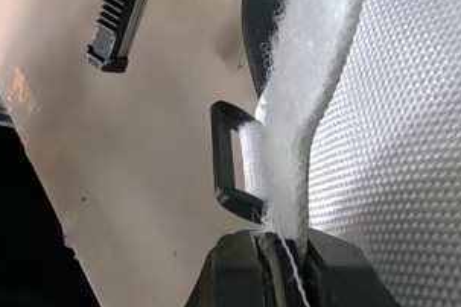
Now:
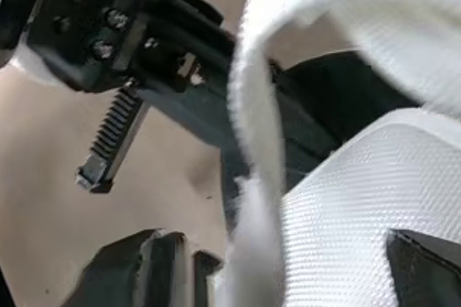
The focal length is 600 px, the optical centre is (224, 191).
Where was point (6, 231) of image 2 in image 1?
[42, 144]
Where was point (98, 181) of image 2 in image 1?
[109, 57]
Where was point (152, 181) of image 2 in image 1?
[179, 63]
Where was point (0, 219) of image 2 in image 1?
[36, 133]
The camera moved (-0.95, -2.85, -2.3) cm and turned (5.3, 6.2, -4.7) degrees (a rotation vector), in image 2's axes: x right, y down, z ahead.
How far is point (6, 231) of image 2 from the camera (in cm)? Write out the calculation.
In image 1: (42, 144)
Lens distortion: small
Without the rotation = (42, 144) rotated by (-5.3, -6.2, 4.7) degrees = (-28, 181)
Parallax in y = 181 − 231 = -50 px
Pixels from centre = 181 − 191 = -10 px
Depth = (focal length × move down − pixels from centre × move ahead) / parallax = (600 × (-2.85) − (-10) × (-2.3)) / (-50) = (-1710 − 23) / (-50) = -1733 / (-50) = 34.7 cm
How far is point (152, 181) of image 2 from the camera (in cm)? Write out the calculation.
In image 1: (179, 63)
Lens distortion: small
Without the rotation = (179, 63) rotated by (-5.3, -6.2, 4.7) degrees = (123, 113)
Parallax in y = 113 − 181 = -68 px
Pixels from centre = 113 − 191 = -78 px
Depth = (focal length × move down − pixels from centre × move ahead) / parallax = (600 × (-2.85) − (-78) × (-2.3)) / (-68) = (-1710 − 179.4) / (-68) = -1889.4 / (-68) = 27.8 cm
